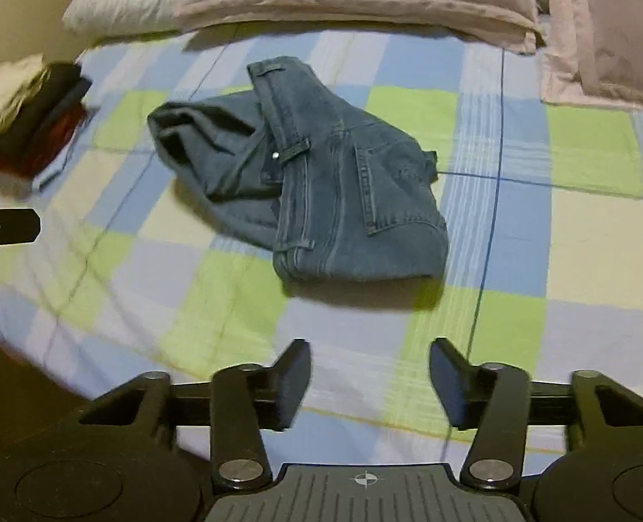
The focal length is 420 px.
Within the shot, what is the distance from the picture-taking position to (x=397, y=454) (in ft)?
1.303

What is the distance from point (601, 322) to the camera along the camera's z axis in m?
0.397

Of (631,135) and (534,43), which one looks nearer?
(631,135)

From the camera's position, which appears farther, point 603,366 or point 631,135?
point 631,135

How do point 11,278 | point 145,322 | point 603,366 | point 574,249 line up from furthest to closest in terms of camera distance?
point 11,278 → point 145,322 → point 574,249 → point 603,366

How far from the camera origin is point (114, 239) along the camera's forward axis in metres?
0.635

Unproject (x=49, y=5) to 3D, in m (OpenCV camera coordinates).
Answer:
(-1.348, -1.210, 1.453)

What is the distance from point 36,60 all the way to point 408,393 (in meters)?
0.946

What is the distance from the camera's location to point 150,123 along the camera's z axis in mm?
554

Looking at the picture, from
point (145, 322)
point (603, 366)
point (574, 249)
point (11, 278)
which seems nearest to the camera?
point (603, 366)

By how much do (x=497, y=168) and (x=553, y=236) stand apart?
0.123m

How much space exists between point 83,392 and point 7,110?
1.888 feet

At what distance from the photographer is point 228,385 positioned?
0.303ft

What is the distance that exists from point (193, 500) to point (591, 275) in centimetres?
50.1

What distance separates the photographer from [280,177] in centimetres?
56.4

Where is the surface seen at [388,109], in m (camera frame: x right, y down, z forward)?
(0.101, -0.235, 0.619)

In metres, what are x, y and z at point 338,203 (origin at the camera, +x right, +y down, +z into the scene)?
(0.020, -0.068, 0.500)

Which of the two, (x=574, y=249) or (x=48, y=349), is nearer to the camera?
(x=574, y=249)

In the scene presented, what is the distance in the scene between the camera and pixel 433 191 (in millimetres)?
532

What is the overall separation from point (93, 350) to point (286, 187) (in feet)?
1.207

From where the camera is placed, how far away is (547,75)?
1.876 feet

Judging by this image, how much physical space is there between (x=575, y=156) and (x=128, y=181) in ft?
2.381

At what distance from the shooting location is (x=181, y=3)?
79.0 cm
